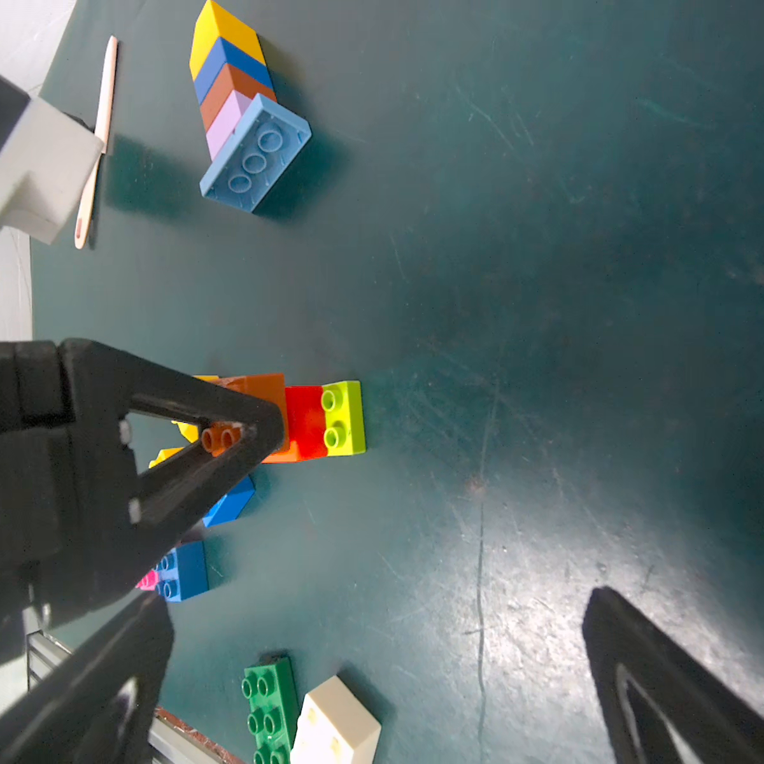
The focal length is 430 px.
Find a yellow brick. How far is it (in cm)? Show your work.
Position in the image: (228, 30)
Edge pixels: (193, 40), (251, 28)
Size in pixels = √((251 - 193)² + (40 - 28)²) = 59 px
Physical size ≈ 3.6 cm
Distance = focal length × physical size / size in pixels = 430 × 3.6 / 59 = 26.2 cm
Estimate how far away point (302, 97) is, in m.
0.24
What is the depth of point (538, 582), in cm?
14.8
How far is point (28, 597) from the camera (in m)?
0.10
